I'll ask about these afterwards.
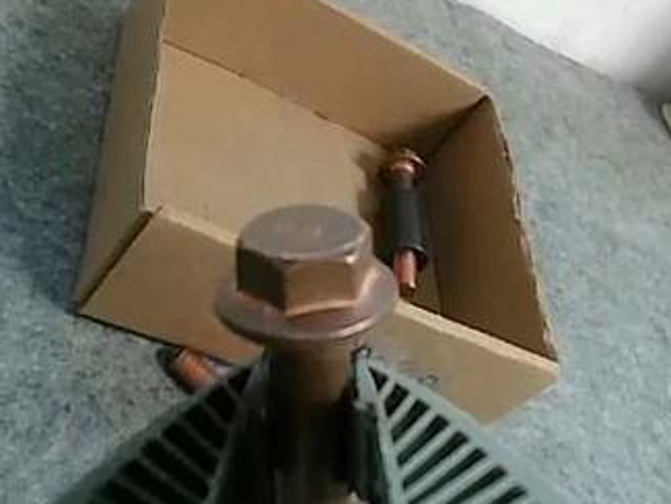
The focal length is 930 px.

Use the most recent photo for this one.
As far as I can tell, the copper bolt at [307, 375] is 12 cm from the camera.
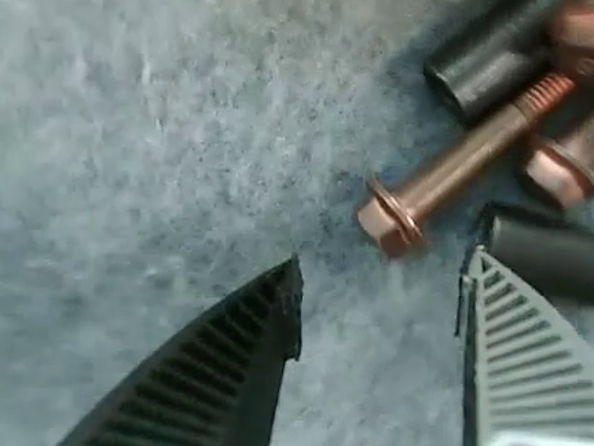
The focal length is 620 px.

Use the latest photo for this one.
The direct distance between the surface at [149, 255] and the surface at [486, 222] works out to 8 cm.
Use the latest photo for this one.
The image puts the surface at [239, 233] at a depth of 15 cm.
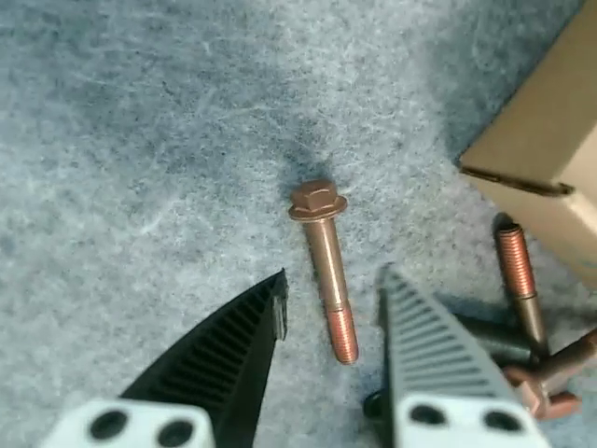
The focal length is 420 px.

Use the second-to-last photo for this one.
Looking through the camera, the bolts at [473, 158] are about 14 cm away.
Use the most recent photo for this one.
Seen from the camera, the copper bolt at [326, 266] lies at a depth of 15 cm.
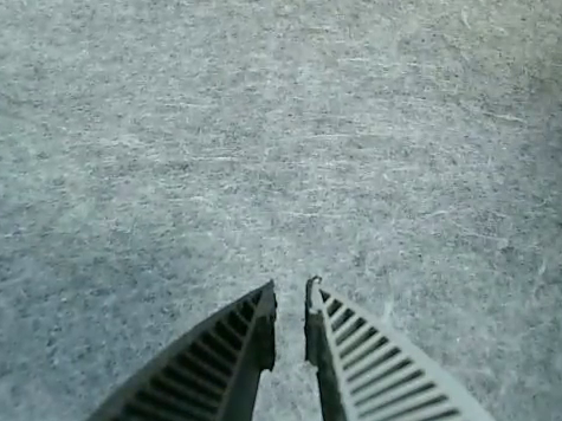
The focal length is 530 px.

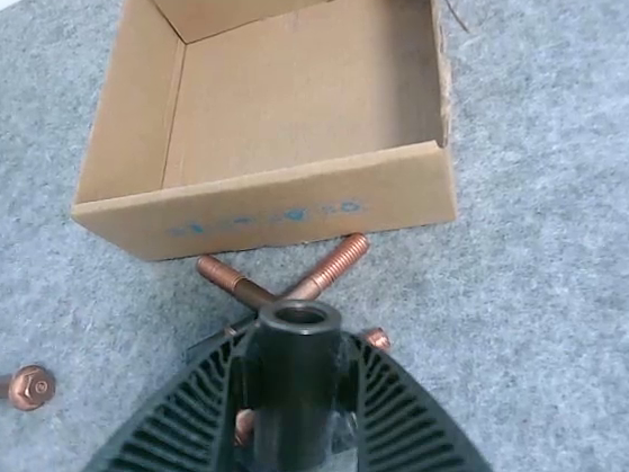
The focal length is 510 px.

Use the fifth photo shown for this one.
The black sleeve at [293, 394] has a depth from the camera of 11 cm.
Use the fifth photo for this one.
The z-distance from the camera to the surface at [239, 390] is 11 cm.
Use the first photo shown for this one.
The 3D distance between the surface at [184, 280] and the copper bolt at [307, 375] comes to 15 cm.
